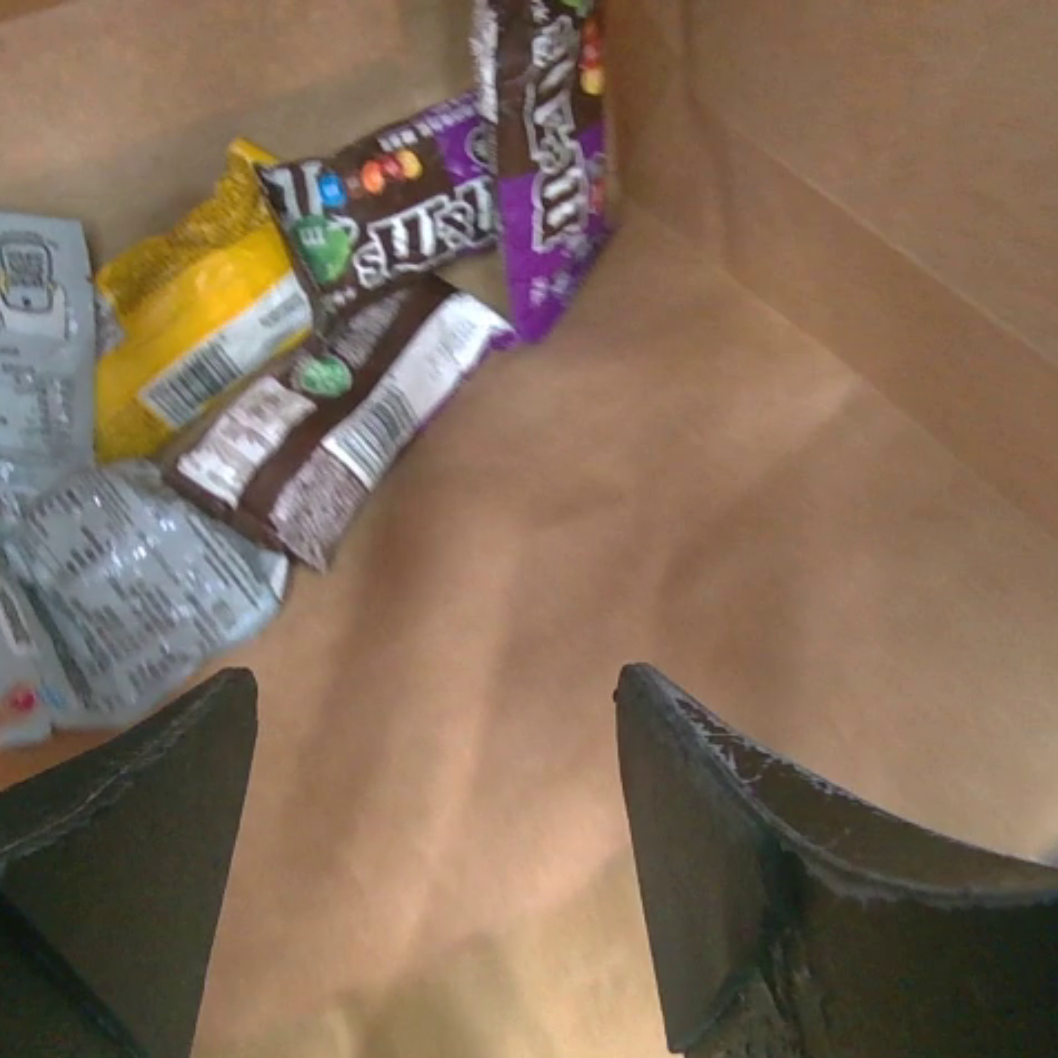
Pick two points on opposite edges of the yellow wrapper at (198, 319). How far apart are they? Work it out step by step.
Physical size ~ 5.0 cm
Endpoints: (132, 249), (248, 371)
Size in pixels = sqrt((248 - 132)**2 + (371 - 249)**2) = 168 px
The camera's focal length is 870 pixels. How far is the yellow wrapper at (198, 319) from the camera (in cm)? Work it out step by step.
Depth = focal length * physical size / size in pixels = 870 * 5.0 / 168 = 25.9 cm
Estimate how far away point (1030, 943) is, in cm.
4.5
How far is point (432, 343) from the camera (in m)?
0.265
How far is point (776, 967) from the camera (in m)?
0.074
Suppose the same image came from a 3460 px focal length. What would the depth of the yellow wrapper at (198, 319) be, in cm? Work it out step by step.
Depth = focal length * physical size / size in pixels = 3460 * 5.0 / 168 = 103.0 cm
